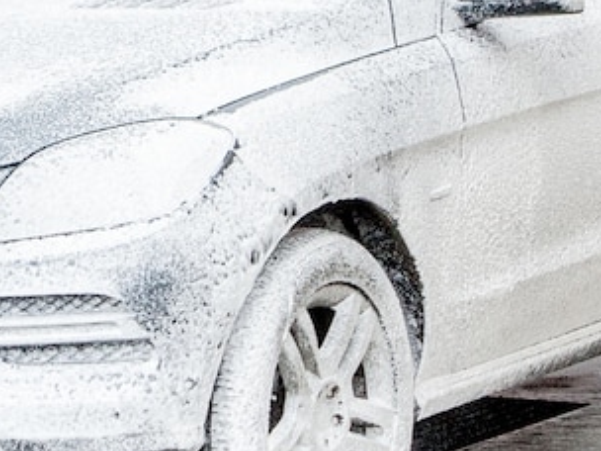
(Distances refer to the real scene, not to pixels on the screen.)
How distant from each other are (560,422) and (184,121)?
2.74m

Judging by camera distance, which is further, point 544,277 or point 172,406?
point 544,277

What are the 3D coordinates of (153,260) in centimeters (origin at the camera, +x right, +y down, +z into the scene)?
(-28, 7, 500)

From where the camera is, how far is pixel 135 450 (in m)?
5.00

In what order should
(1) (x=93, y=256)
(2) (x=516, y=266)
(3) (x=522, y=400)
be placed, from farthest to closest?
1. (3) (x=522, y=400)
2. (2) (x=516, y=266)
3. (1) (x=93, y=256)

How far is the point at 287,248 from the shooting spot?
5364mm

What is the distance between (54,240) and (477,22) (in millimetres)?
1477

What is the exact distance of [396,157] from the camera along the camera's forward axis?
567 centimetres

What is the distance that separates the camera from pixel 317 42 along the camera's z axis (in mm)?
5647

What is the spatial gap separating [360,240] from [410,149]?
0.23 m

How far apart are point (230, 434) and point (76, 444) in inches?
12.9

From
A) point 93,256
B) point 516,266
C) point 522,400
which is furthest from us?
point 522,400

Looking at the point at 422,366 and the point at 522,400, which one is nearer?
the point at 422,366

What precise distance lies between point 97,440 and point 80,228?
404mm

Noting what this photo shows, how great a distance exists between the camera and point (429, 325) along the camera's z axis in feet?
19.3

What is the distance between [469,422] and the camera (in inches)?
303

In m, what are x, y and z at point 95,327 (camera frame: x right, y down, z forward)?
(-0.39, 0.19, 5.00)

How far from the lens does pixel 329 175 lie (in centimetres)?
541

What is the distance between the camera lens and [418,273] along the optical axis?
5816 mm

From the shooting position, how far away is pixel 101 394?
16.4ft

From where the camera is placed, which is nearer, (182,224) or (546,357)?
(182,224)

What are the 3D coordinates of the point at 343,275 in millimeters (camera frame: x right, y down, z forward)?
(89, 105, 5506)

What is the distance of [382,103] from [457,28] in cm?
47
